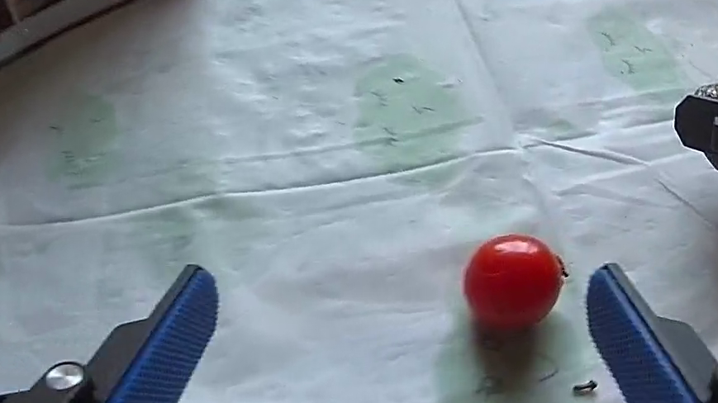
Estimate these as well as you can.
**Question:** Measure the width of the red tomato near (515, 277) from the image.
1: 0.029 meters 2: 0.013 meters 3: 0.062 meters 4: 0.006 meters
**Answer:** 1

